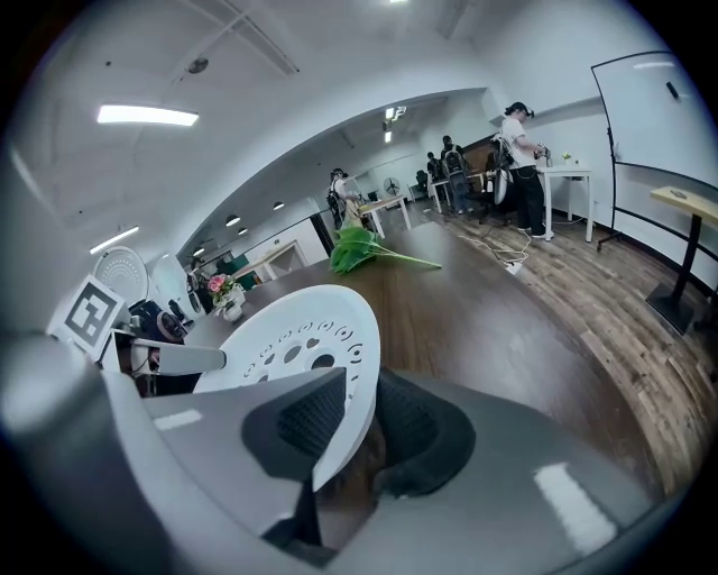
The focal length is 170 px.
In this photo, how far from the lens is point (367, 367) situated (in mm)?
95

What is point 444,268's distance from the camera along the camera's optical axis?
0.263 meters

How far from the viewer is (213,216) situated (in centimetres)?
298.6

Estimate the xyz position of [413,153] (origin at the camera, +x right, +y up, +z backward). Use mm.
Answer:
(1691, 4337, -4598)

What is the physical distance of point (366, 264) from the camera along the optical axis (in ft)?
1.364

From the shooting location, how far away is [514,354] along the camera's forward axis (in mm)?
110

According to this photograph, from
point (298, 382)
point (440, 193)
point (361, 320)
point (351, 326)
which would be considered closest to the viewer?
point (298, 382)

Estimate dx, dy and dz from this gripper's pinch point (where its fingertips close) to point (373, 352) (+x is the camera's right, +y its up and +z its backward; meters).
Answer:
(0.014, 0.012, 0.006)

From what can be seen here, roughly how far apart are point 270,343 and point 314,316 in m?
0.065

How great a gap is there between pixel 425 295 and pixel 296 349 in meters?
0.178

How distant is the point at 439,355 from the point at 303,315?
14.6 centimetres

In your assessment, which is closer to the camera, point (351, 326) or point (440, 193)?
point (351, 326)

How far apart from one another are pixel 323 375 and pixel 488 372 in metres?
0.129

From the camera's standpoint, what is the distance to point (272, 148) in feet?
6.960

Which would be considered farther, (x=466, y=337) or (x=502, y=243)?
(x=502, y=243)

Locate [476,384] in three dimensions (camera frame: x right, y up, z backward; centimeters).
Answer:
(9.1, -7.9, -10.8)

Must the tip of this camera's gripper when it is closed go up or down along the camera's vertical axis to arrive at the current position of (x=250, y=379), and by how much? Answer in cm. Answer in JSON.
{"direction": "down", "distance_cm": 4.8}

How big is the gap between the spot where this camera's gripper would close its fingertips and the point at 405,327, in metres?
0.106

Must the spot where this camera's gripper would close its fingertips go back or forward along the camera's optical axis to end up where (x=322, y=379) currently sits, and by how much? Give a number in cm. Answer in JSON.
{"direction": "back", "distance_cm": 2.6}

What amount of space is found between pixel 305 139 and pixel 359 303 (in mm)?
3063

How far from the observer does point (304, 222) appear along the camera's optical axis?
269.2 centimetres

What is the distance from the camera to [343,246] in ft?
1.295

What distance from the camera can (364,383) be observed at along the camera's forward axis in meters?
0.088

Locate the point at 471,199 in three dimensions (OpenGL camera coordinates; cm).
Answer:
(186.9, 146.7, -240.2)

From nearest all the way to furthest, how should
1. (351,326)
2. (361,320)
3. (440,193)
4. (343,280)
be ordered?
(361,320), (351,326), (343,280), (440,193)

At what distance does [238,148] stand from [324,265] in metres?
3.468

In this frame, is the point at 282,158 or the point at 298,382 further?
the point at 282,158
